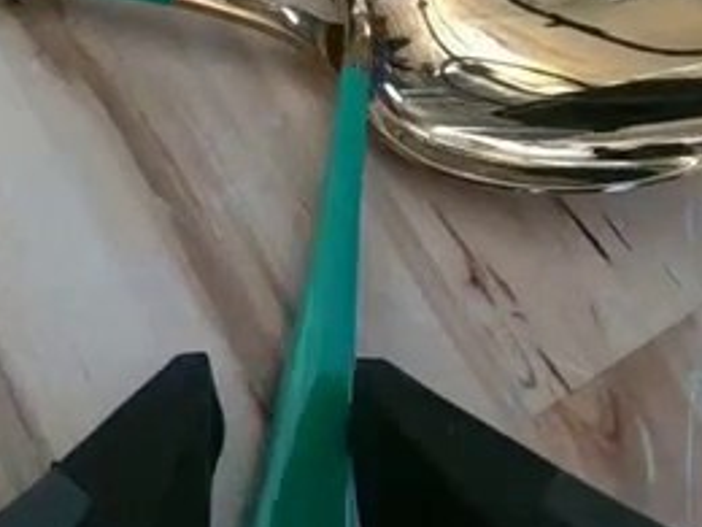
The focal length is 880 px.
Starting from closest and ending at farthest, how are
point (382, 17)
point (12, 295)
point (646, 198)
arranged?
point (12, 295), point (382, 17), point (646, 198)

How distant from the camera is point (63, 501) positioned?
0.066m

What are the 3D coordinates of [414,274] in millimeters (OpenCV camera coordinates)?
(9, 2, 132)

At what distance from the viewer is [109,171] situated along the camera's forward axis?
0.117 metres

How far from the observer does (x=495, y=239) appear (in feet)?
0.463

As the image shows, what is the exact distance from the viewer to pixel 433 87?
13.2 cm

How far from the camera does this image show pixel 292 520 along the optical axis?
10.5cm

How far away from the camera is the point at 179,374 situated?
0.096m

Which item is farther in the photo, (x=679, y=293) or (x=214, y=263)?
(x=679, y=293)

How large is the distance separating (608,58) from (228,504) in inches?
3.28

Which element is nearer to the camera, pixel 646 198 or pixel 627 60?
pixel 627 60

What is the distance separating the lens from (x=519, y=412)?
0.131m

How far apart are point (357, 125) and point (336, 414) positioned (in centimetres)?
4.4

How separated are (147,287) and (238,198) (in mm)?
20

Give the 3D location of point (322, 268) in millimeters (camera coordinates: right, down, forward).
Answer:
(-4, 1, 121)

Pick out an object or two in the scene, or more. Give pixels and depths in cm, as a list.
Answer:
- green spoon handle (303, 414): 11.0 cm

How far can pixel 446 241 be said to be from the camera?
0.449 feet

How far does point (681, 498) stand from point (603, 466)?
0.013 m
